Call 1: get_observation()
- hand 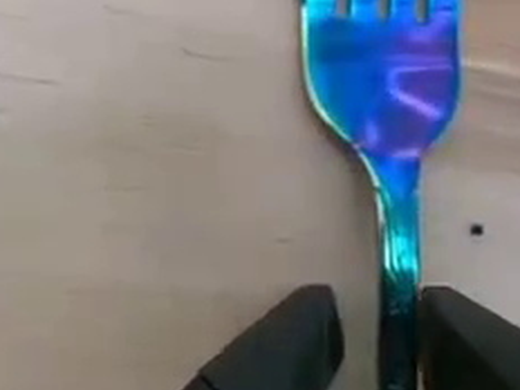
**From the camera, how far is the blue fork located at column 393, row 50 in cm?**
9.3 centimetres

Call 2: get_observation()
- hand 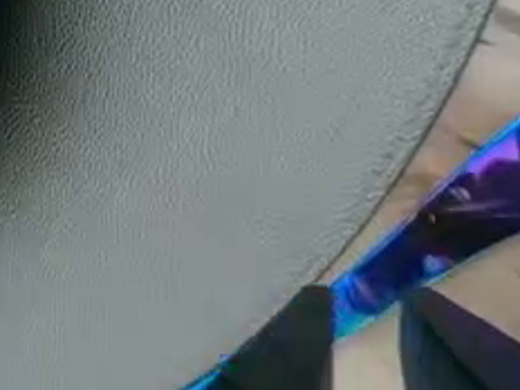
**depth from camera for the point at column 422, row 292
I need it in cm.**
10.1 centimetres

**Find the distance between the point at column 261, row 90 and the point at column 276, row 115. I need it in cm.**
0.7 centimetres

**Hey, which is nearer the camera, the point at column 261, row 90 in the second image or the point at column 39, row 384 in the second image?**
the point at column 261, row 90 in the second image

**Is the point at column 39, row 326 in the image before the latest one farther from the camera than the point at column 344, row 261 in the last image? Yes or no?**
no

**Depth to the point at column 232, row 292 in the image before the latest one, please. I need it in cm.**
8.9 centimetres

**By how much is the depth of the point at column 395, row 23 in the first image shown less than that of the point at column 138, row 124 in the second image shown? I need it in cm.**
8.2 centimetres

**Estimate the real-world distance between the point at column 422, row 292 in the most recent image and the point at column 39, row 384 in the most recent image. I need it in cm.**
13.4 centimetres

